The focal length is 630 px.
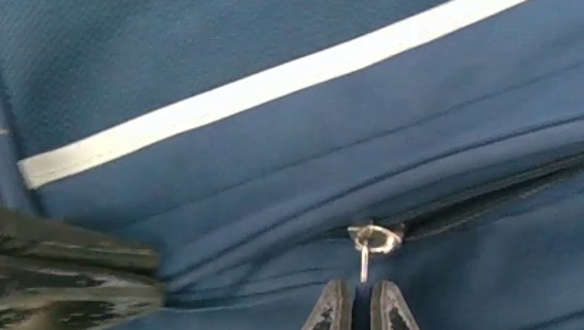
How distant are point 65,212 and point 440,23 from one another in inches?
4.53

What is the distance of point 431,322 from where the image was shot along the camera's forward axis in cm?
15.4

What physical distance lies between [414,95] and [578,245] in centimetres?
5.6

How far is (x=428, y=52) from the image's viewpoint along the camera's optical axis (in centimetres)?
15.9

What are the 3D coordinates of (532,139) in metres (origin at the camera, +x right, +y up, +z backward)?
(0.057, 0.006, -0.141)

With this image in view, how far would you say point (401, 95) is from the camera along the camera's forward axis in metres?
0.158

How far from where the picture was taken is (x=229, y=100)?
0.575 feet

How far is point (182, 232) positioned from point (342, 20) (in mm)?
71

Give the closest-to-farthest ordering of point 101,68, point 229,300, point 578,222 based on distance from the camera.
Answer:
point 578,222 → point 229,300 → point 101,68

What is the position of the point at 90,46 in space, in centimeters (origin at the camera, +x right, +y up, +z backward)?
(-5.8, 3.4, -19.4)

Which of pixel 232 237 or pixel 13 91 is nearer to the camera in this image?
pixel 232 237

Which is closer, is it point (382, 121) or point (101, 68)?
point (382, 121)

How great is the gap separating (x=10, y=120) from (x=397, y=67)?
11.4 centimetres

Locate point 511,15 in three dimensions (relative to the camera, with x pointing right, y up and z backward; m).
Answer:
(0.055, 0.038, -0.153)

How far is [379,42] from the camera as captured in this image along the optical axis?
16.4cm

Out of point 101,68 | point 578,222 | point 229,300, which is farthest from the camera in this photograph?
point 101,68

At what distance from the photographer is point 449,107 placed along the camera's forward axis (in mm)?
154

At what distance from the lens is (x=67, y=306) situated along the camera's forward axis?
0.161 metres

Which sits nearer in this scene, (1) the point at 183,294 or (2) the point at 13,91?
(1) the point at 183,294

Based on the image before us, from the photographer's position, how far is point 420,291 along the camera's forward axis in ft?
0.509

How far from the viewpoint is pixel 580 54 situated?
146 mm

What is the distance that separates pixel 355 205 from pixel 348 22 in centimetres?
5.1
